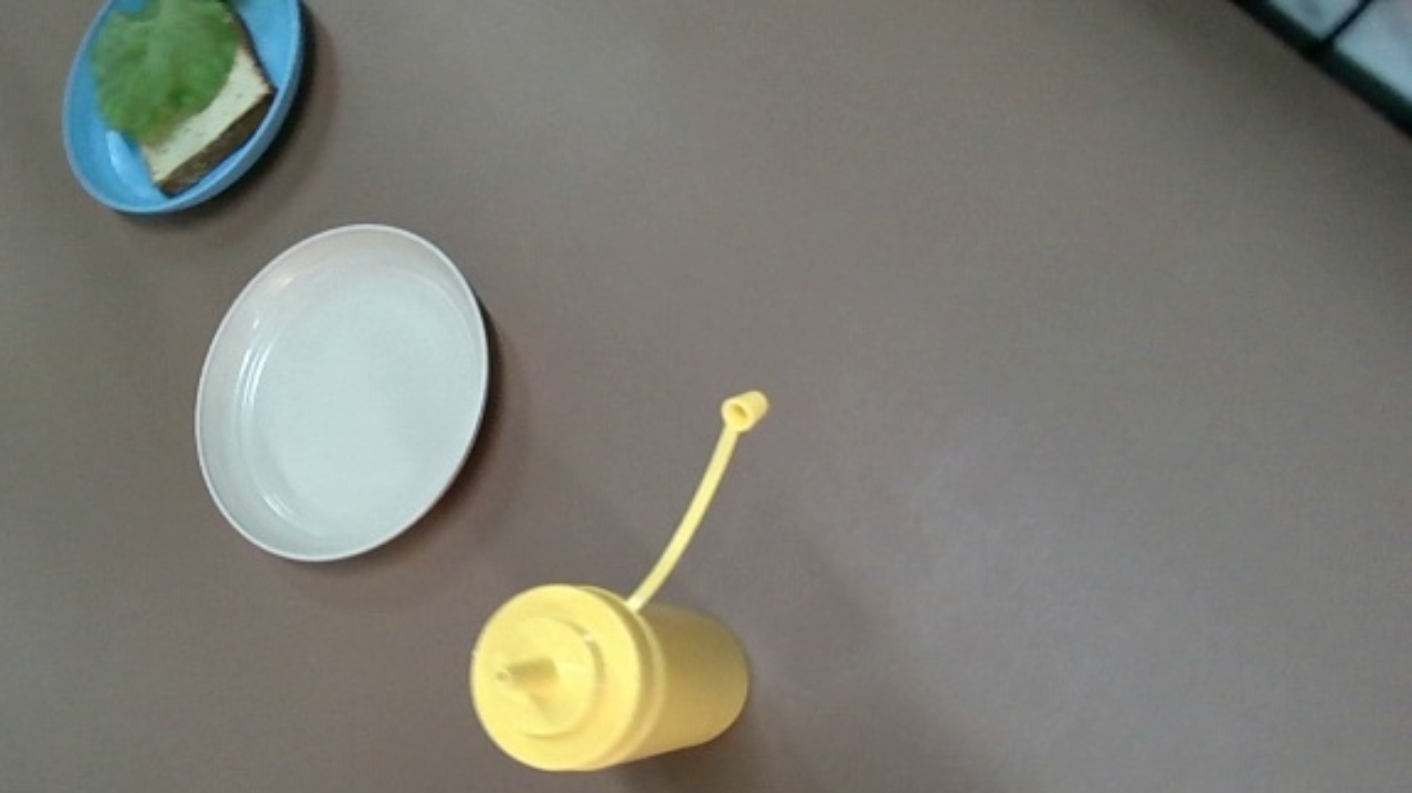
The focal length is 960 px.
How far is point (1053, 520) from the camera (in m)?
0.424
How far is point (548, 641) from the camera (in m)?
0.309
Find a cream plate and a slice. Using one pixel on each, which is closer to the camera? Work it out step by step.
Cream plate: pixel (341, 395), depth ≈ 56.4 cm
Slice: pixel (210, 136), depth ≈ 62.2 cm
Compare the depths: 56.4 < 62.2
Closer to the camera: cream plate
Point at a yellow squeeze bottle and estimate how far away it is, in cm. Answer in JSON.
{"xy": [592, 678], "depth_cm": 30.2}
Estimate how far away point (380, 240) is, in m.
0.553
